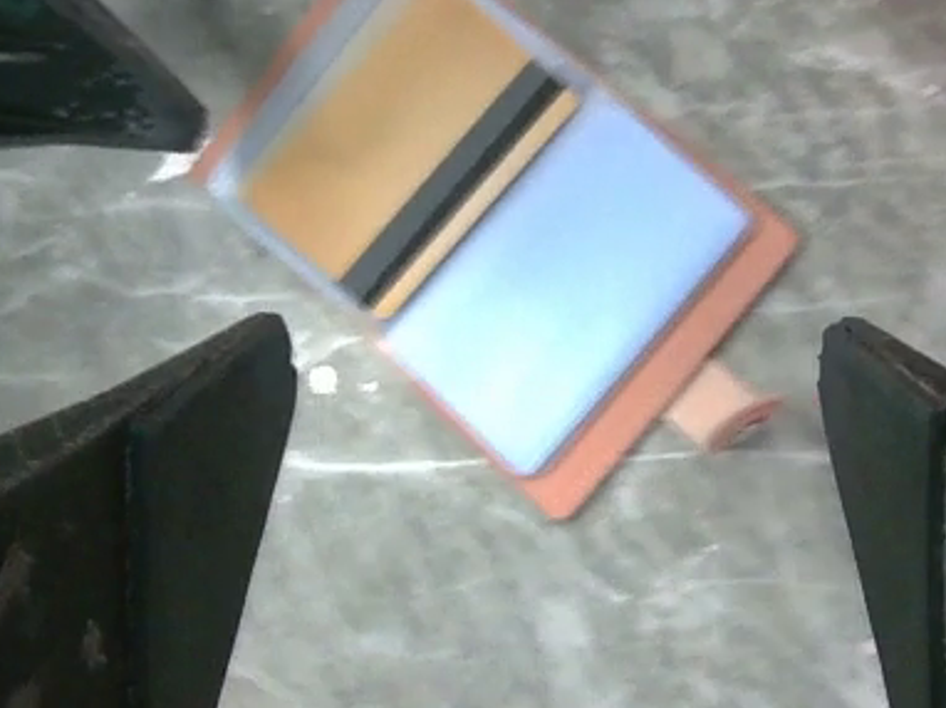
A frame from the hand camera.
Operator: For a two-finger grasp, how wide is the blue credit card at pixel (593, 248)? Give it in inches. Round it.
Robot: 2 in
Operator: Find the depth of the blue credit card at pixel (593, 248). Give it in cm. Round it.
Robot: 27 cm
